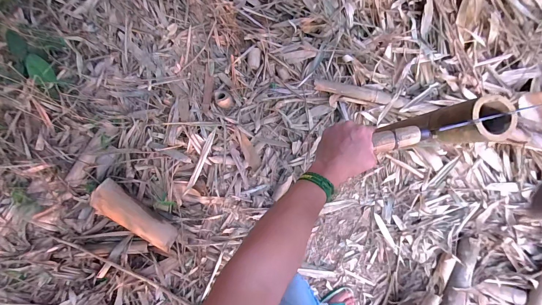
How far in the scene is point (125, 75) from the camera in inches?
52.52

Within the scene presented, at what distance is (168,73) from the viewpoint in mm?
1328

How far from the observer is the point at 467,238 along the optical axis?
46.46 inches

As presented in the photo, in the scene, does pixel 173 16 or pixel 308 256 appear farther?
pixel 173 16

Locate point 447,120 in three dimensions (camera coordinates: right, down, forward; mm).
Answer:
(335, -60, 549)

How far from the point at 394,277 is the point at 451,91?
0.786m

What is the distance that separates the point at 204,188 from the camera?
4.083 feet

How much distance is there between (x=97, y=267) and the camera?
4.108 ft

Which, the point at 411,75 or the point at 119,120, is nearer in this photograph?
the point at 411,75

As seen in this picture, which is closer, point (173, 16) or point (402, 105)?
point (402, 105)

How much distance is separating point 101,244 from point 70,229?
140mm

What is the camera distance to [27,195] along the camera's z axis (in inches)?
48.35

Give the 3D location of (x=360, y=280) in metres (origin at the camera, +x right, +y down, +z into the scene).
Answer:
(0.371, 0.527, 1.193)

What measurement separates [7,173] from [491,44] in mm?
2046

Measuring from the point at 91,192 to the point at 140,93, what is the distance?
0.481m

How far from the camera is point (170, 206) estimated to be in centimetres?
124.3

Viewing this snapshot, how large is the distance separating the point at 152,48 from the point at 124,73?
0.565ft

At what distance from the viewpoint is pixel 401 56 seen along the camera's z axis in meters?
1.182

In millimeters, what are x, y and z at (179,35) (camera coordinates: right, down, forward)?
(-427, -545, 1349)

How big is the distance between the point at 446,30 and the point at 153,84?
125.7cm

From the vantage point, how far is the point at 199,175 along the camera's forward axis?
1.253m
